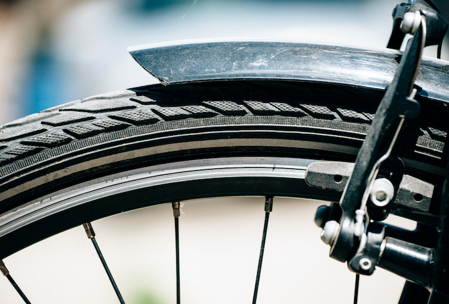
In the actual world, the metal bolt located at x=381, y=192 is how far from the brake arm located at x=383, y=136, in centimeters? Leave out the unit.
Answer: 2.8
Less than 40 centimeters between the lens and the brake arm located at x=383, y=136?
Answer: Yep.
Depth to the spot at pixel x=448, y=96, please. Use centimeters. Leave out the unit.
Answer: 19.9
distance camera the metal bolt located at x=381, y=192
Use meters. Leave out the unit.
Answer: 0.180
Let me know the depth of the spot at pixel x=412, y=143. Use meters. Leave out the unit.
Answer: 0.214
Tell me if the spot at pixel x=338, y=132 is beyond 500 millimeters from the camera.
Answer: Nope.
